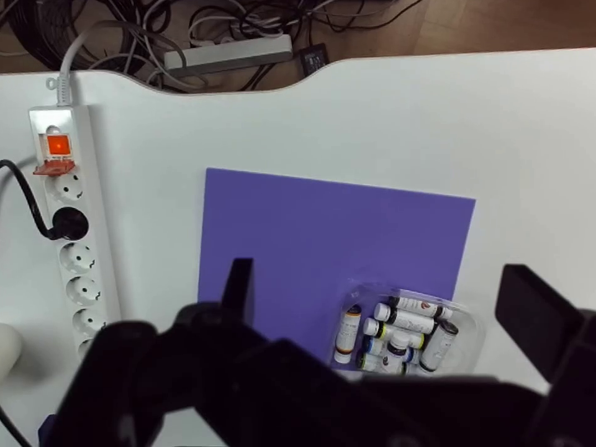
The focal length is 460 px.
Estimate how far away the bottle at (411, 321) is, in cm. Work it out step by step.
Physical size ≈ 7.6 cm
Edges: (374, 310), (433, 328)
Size in pixels = sqrt((433 - 374)^2 + (328 - 310)^2) = 62 px
Depth = focal length * physical size / size in pixels = 460 * 7.6 / 62 = 56.4 cm
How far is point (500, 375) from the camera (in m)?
0.651
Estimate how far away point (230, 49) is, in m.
1.231
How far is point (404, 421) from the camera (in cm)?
7.4
